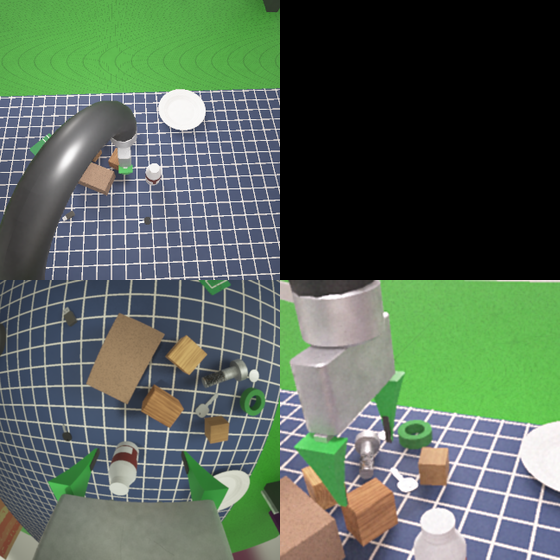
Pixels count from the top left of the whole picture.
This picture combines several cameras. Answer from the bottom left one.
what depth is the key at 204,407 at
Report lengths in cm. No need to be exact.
27 centimeters

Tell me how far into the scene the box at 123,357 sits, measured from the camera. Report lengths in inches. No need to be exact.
8 inches

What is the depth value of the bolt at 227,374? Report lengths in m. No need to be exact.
0.22 meters

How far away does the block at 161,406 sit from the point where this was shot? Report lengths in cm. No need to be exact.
22 centimeters

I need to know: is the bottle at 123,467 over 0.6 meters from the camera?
no

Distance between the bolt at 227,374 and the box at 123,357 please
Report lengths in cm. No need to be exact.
16 centimeters

